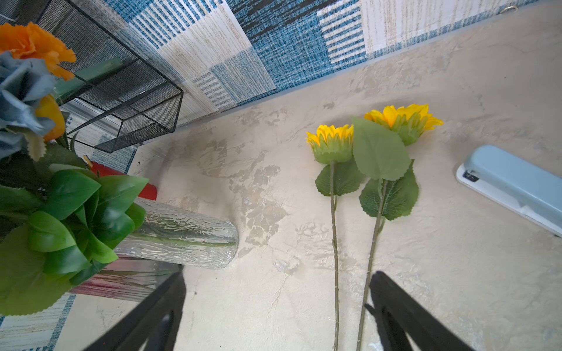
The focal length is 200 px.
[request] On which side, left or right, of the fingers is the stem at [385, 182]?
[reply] Right
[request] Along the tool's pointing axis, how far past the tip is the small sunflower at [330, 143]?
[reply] About 21.4 centimeters
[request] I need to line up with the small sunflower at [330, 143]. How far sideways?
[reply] 7.5 centimeters to the right
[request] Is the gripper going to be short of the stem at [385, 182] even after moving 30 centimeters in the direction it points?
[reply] No
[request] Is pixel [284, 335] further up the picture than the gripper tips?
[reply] No
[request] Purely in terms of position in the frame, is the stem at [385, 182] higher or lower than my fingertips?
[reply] Higher
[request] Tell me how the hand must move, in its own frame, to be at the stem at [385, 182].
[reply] 14.5 centimeters to the right / 4.2 centimeters down / 17.5 centimeters forward
